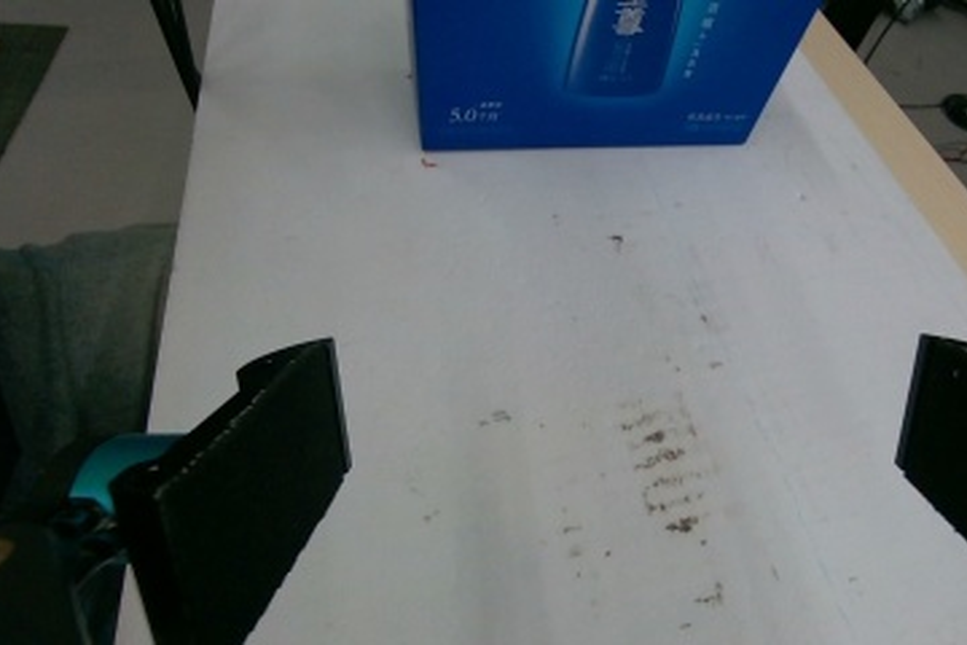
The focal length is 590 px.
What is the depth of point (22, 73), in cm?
137.8
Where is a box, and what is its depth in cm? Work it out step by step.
Position in the image: (543, 73)
Opposite edges: (417, 75), (777, 75)
Span in the image = 777 − 417 = 360 px
True span ≈ 24.1 cm
Distance = focal length × true span / span in the image = 590 × 24.1 / 360 = 39.5 cm
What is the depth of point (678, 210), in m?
0.399
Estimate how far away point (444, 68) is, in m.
0.347
